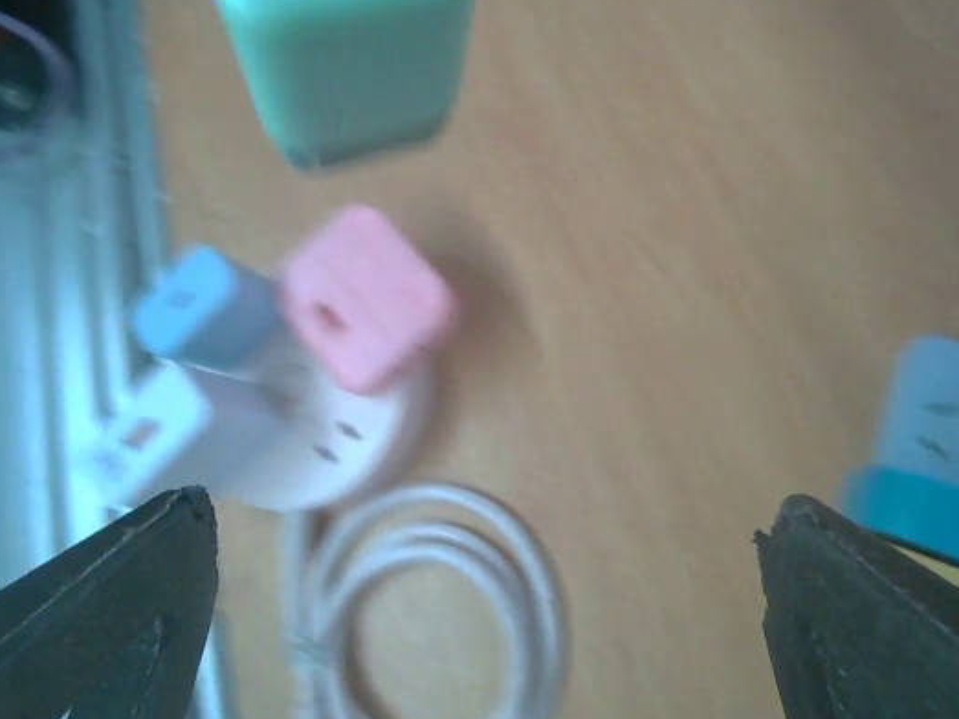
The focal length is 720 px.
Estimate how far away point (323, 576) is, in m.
0.287
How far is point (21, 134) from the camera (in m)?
0.405
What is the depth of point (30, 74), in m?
0.410
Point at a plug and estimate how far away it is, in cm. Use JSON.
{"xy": [369, 307], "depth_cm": 27.3}
